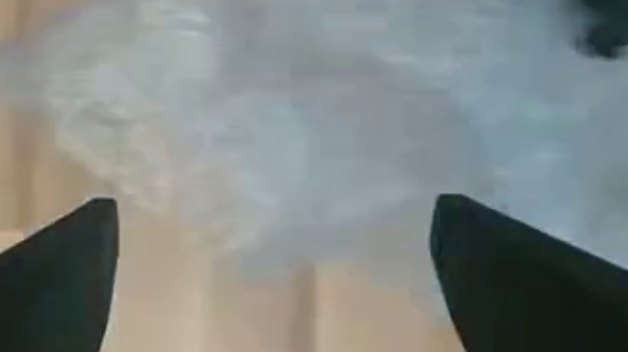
[INFO] depth reading for point x=22, y=116 (millimeters): 229
[INFO] depth reading for point x=515, y=133 (millimeters): 271
[INFO] depth reading for point x=468, y=309 (millimeters): 100
[INFO] depth reading for point x=259, y=241 (millimeters): 253
[INFO] depth reading for point x=229, y=259 (millimeters): 252
[INFO] depth reading for point x=415, y=122 (millimeters): 261
[INFO] straight-line distance point x=259, y=241 to point x=415, y=122 (millimeters): 78
